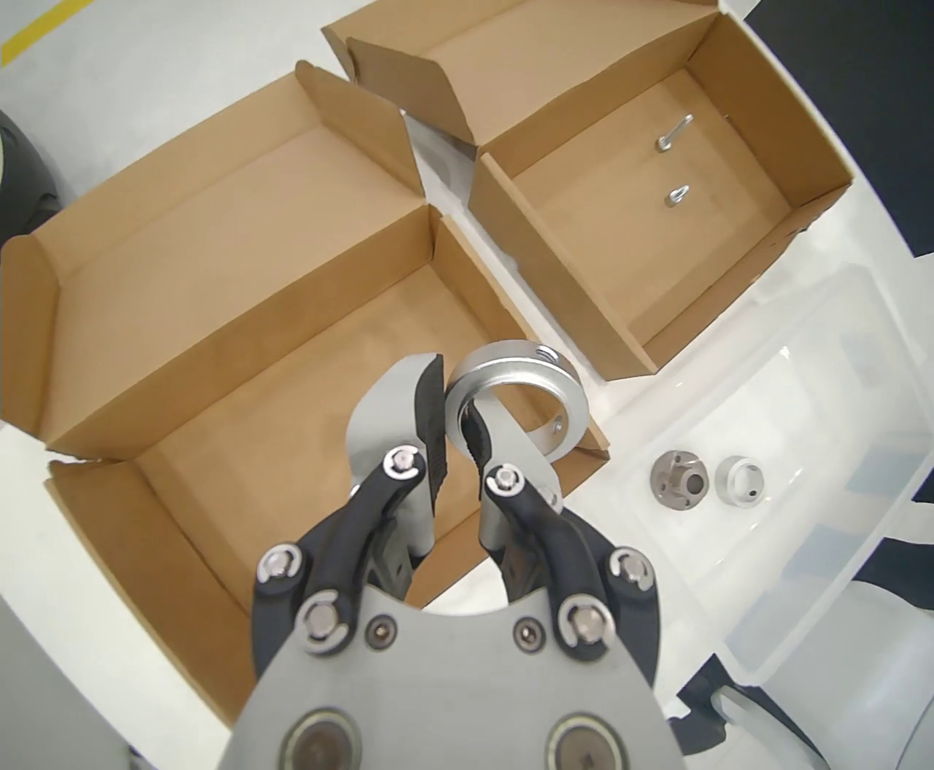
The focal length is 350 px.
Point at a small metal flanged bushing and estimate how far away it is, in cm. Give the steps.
Pixel: (679, 480)
Endpoints: (657, 498), (700, 461)
Apparent span = sqrt((700 - 657)^2 + (498 - 461)^2) = 57 px
True span: about 5.2 cm
Distance = focal length * true span / apparent span = 350 * 5.2 / 57 = 31.9 cm
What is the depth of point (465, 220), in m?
0.319
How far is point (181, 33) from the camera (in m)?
0.358
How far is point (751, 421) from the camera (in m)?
0.344
